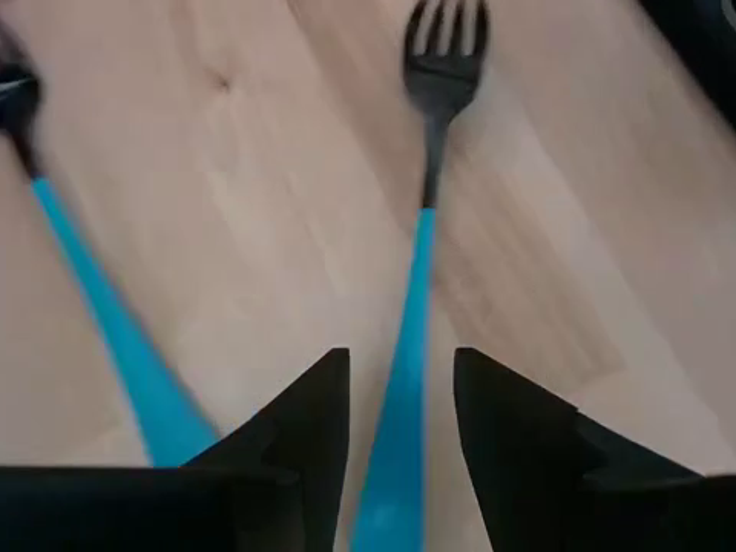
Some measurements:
The range from the camera to the pale wooden counter near column 243, row 200 is 14.7 cm.
Measured in 3D, the distance from the pale wooden counter near column 243, row 200 to the blue-handled metal fork near column 423, row 233 is 5.5 cm.
Along the optical axis, point column 687, row 319 is offset behind point column 548, row 526 by 6.3 cm.
The blue-handled metal fork near column 423, row 233 appears at a camera distance of 13.7 cm.
Point column 450, row 155 sits 14.4 cm from the camera.
